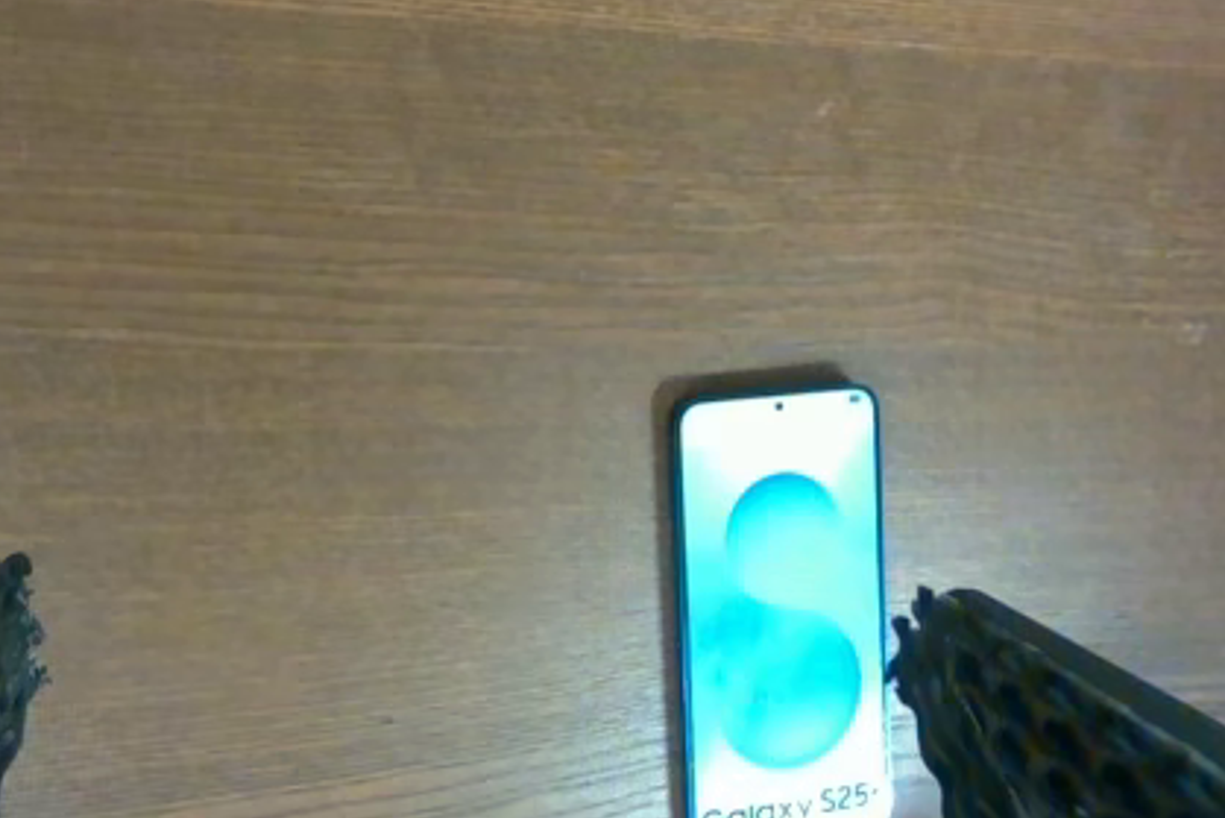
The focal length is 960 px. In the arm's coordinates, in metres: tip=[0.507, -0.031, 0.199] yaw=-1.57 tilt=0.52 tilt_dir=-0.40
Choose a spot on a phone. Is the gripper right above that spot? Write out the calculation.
Phone: at (775, 450)
Where the gripper would land: (338, 413)
Error right in the picture ≈ 0.146 m
Error up in the picture ≈ -0.013 m
Picture right, in the arm's axes = (cos(yaw), sin(yaw)) = (cos(-1.57), sin(-1.57)) = (0.001, -1.000)
Picture up, in the arm's axes = (-sin(yaw), cos(yaw)) = (1.000, 0.001)
Move = error right × picture right + error up × picture up = 0.146 × (0.001, -1.000) + (-0.013) × (1.000, 0.001) = (-0.013, -0.146) m
New position = tip + move = (0.507, -0.031) + (-0.013, -0.146) = (0.494, -0.177) m
Length of the move = √((-0.013)² + (-0.146)²) = 0.147 m
Lined up (within 0.02 m)? 0.147 ≥ 0.02, so no
